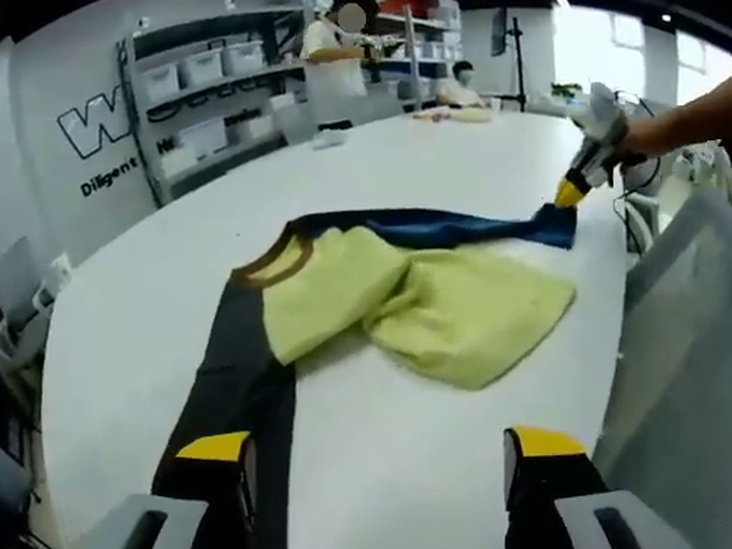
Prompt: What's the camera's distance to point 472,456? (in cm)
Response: Maybe 17.8cm.

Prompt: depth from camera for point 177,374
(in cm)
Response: Roughly 28.0cm from the viewpoint.

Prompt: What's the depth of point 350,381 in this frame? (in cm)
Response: Somewhere near 25.1cm.

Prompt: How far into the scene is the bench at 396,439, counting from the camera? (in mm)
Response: 200mm.

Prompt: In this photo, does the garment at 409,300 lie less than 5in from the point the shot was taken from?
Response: Nope.

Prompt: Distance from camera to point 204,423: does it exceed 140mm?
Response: Yep.

